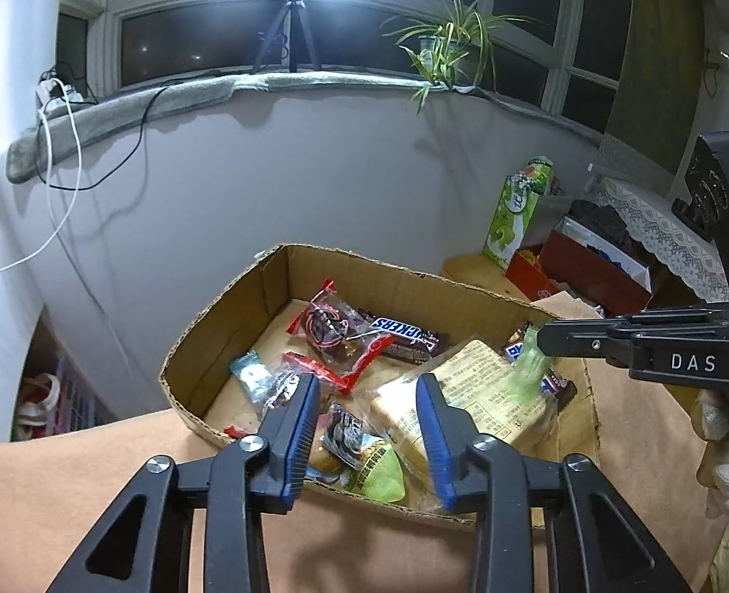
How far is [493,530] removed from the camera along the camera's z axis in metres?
0.05

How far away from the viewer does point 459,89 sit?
20.81 inches

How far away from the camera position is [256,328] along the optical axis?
0.837 feet

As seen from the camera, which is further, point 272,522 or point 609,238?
point 609,238

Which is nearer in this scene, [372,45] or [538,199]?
[538,199]

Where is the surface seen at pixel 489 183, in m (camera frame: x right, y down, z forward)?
(0.314, -0.285, 0.729)

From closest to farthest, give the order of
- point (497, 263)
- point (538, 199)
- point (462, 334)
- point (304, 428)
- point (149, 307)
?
point (304, 428), point (462, 334), point (149, 307), point (538, 199), point (497, 263)

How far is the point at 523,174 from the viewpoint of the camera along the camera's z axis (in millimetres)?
692

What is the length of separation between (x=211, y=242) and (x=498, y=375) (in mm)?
512

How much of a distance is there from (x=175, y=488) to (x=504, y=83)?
1943 millimetres

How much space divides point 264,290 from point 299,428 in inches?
7.26

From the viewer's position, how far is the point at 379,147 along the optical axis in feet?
1.82

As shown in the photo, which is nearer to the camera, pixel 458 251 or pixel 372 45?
pixel 458 251

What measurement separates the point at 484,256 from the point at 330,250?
72.9 cm

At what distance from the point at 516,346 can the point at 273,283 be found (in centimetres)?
20.7

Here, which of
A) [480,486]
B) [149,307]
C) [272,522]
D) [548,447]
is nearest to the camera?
[480,486]

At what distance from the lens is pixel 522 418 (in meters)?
0.18

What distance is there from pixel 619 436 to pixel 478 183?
65.1 cm

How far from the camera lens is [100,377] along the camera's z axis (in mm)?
565

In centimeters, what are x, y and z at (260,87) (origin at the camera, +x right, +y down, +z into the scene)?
(-15.6, -31.1, 38.5)

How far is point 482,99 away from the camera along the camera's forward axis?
22.05 inches

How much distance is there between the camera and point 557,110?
4.910 ft

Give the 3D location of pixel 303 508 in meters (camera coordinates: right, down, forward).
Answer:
(-0.038, 0.129, 0.162)
